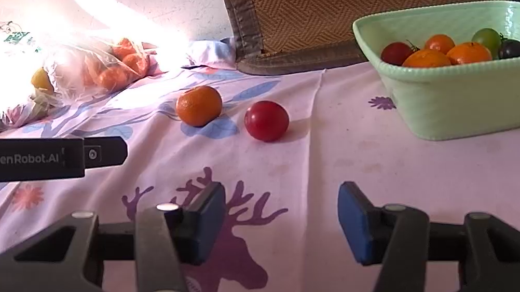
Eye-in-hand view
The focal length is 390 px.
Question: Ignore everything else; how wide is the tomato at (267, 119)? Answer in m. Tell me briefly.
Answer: Best guess: 0.029 meters.

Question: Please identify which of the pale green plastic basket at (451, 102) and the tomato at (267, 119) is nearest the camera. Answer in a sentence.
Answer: That would be the pale green plastic basket.

